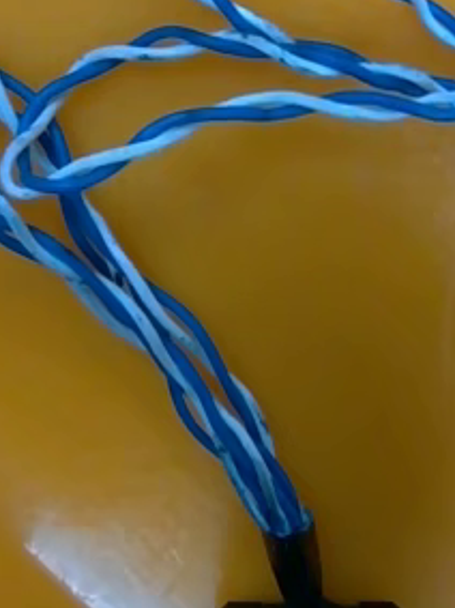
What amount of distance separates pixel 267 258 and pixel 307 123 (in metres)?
0.015

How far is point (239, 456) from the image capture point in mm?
97

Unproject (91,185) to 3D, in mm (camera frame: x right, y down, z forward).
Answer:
(-13, -12, 84)

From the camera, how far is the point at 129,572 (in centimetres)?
10.4

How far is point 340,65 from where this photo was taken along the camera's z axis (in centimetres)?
7.6

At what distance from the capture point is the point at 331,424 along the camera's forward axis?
0.309ft

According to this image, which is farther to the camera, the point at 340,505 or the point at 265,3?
the point at 340,505

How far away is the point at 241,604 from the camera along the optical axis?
0.103 m

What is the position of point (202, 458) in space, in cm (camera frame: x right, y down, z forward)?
(-0.3, 1.7, 9.7)

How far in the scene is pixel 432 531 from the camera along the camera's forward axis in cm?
9.9

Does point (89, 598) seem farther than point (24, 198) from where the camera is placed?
Yes

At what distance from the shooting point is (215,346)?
9.1 cm

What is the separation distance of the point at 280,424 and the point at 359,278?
0.019 m

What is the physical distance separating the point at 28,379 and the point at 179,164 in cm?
2.9

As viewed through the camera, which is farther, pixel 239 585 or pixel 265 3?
pixel 239 585

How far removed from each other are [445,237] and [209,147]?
0.084 feet

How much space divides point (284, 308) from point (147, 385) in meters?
0.017

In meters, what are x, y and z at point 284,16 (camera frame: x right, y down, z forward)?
(0.005, -0.027, 0.077)

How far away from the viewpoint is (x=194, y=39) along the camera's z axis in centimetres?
7.6

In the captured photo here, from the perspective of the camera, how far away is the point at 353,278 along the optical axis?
8.7 centimetres
